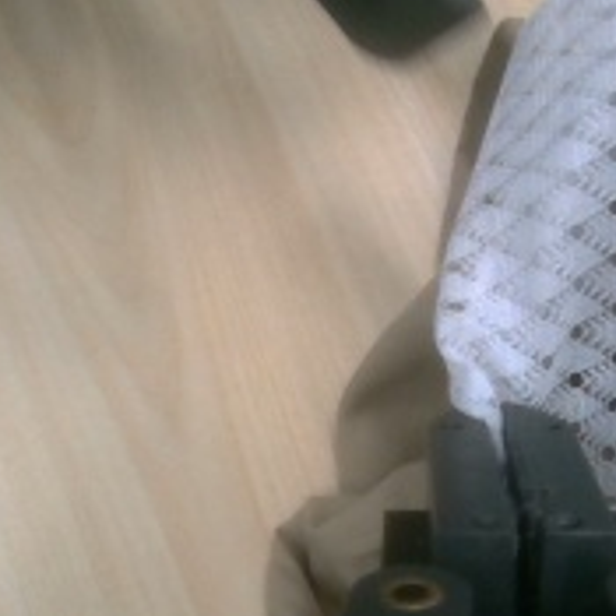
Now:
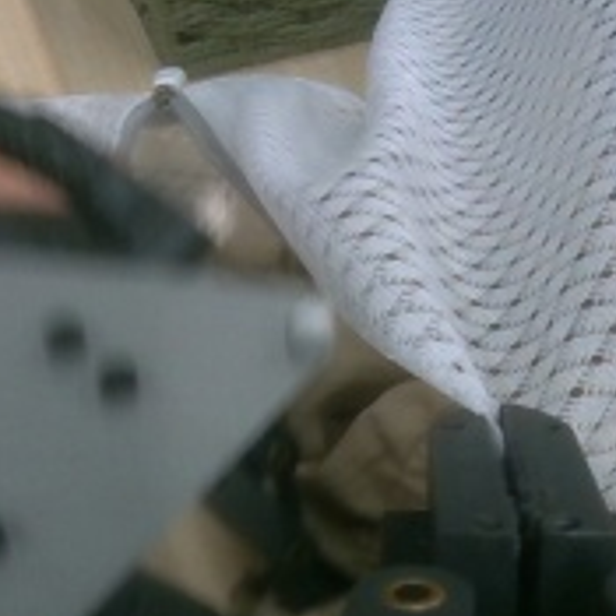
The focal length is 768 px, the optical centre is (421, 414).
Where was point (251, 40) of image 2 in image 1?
out of view
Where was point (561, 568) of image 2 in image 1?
on the gripper
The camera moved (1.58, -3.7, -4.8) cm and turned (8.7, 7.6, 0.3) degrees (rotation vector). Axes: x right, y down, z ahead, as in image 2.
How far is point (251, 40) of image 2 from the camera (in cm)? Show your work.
Match in image 1: out of view, so can't triangulate
Estimated depth ~ 30.2 cm
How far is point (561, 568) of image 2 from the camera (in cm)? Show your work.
Match in image 1: it moves with the camera, so can't triangulate
Estimated depth ~ 7.9 cm
